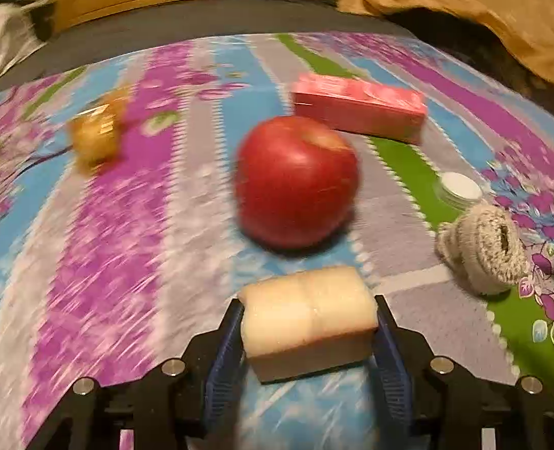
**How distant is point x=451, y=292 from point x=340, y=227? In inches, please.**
3.2 inches

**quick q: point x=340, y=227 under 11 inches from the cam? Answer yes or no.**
Yes

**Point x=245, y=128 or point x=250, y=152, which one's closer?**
Point x=250, y=152

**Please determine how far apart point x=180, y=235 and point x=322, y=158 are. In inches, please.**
3.9 inches

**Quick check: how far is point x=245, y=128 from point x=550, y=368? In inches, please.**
12.3 inches

